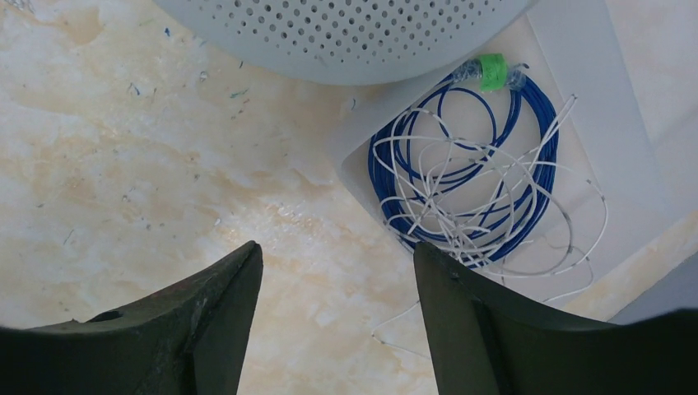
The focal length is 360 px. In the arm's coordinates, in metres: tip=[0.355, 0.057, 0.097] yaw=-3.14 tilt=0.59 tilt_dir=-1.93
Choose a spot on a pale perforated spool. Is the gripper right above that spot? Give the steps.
Pale perforated spool: at (337, 41)
Where the gripper would land: (312, 192)
Offset right in the picture ≈ 0.002 m
Offset up in the picture ≈ 0.081 m
Picture right, in the arm's axes = (cos(yaw), sin(yaw)) = (cos(-3.14), sin(-3.14)) = (-1.000, -0.002)
Picture up, in the arm's axes = (-sin(yaw), cos(yaw)) = (0.002, -1.000)
Move = offset right × picture right + offset up × picture up = 0.002 × (-1.000, -0.002) + 0.081 × (0.002, -1.000) = (-0.002, -0.081) m
New position = tip + move = (0.355, 0.057) + (-0.002, -0.081) = (0.353, -0.024) m
Length of the move = √((-0.002)² + (-0.081)²) = 0.081 m
Lined up (within 0.02 m)? 0.081 ≥ 0.02, so no
